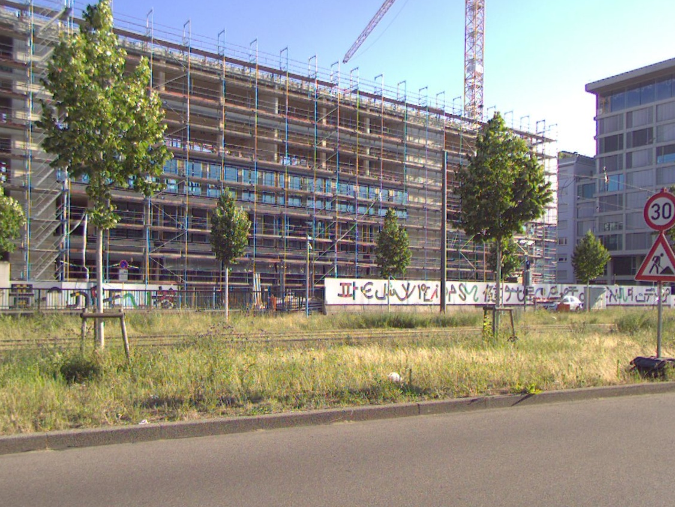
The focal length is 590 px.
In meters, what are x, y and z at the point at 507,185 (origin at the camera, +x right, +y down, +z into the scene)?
(4.03, -1.54, 14.72)

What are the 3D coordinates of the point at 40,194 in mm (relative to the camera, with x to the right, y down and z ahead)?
(-21325, -4098, 40846)

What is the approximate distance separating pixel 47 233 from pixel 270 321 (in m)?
23.3

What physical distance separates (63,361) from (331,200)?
48899mm

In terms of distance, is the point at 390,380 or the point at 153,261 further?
the point at 153,261

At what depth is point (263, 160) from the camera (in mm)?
50920

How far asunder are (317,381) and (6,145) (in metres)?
43.8

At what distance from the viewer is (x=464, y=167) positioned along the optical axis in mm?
15148

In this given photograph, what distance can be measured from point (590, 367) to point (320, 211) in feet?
148

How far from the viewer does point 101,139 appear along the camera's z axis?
951cm

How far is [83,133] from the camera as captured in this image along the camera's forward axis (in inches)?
336

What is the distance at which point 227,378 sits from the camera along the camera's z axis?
24.8ft

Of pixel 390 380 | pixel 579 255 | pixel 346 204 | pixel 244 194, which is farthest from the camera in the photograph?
pixel 346 204

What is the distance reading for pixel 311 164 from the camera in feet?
183

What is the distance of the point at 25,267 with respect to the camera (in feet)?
131

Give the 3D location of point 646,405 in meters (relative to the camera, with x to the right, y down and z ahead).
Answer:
(3.82, 1.83, 7.69)

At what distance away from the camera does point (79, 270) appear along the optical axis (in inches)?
1846

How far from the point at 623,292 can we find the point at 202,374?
70.8 meters

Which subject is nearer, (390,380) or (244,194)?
(390,380)

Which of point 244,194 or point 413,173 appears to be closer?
point 244,194

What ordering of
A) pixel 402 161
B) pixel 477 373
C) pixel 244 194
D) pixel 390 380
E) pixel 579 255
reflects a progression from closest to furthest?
1. pixel 390 380
2. pixel 477 373
3. pixel 579 255
4. pixel 244 194
5. pixel 402 161

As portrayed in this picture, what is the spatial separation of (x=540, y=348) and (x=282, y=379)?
716 cm

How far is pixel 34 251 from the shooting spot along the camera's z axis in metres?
40.4
